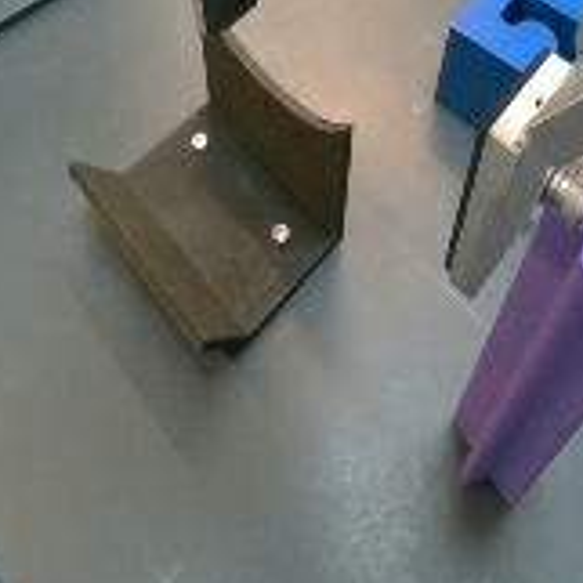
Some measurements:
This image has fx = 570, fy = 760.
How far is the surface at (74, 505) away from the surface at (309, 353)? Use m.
The actual distance between the surface at (74, 505) and the surface at (309, 353) is close to 0.130 m.

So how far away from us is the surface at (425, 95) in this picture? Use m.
From where the picture was taken, the surface at (425, 95) is about 0.390 m away.

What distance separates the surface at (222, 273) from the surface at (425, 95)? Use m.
Straight-line distance, the surface at (222, 273) to the surface at (425, 95): 0.177 m.

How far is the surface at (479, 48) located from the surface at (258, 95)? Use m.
The direct distance between the surface at (479, 48) and the surface at (258, 95) works out to 0.141 m.

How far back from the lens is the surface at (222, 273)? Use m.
The surface at (222, 273) has a depth from the camera of 0.326 m.

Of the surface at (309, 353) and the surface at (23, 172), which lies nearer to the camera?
Of the surface at (309, 353) and the surface at (23, 172), the camera is closer to the surface at (309, 353).

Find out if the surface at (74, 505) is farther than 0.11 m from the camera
yes

